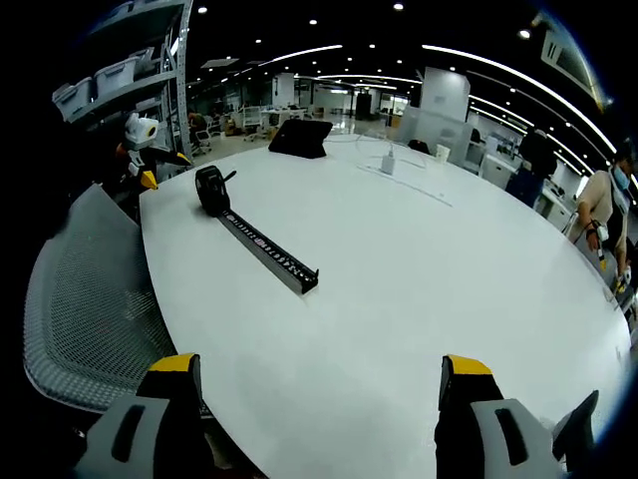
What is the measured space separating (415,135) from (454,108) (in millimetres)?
4199

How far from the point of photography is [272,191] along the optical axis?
425mm

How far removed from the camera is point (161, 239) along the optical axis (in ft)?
0.99

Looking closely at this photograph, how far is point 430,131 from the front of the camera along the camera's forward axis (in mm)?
973

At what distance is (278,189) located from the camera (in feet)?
1.43

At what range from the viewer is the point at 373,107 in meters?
4.80

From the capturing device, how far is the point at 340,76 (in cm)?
451.0

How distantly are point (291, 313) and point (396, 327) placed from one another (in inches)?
4.49

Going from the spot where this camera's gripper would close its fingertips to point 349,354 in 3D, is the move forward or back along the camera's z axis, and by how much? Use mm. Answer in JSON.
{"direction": "forward", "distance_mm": 60}

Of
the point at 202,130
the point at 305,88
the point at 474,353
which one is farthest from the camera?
the point at 305,88

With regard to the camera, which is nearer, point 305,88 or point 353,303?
point 353,303

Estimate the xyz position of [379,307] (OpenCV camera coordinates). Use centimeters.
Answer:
(6.6, 6.2, 22.7)

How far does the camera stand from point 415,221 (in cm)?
36.9

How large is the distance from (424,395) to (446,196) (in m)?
0.50

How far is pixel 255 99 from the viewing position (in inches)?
182.86

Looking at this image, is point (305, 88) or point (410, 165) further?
point (305, 88)

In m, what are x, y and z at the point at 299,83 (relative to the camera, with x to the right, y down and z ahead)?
(-0.616, -4.921, 4.668)

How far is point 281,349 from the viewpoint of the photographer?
186 millimetres

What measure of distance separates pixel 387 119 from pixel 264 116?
309.4 cm

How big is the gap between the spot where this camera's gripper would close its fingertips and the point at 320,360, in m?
0.07

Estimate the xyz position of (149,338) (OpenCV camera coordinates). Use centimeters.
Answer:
(-19.9, 10.0, 17.0)

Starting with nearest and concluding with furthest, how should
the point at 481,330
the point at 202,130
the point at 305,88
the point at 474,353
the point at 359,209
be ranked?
the point at 474,353 < the point at 481,330 < the point at 359,209 < the point at 202,130 < the point at 305,88

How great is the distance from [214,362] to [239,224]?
0.22 meters

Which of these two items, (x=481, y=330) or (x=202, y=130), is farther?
(x=202, y=130)

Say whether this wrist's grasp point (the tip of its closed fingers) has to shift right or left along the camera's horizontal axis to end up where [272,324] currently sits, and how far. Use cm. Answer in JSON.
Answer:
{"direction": "left", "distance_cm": 5.4}

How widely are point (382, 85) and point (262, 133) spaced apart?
3746mm

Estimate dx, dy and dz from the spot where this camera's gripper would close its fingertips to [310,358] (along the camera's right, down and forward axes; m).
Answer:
(-0.014, 0.038, 0.055)
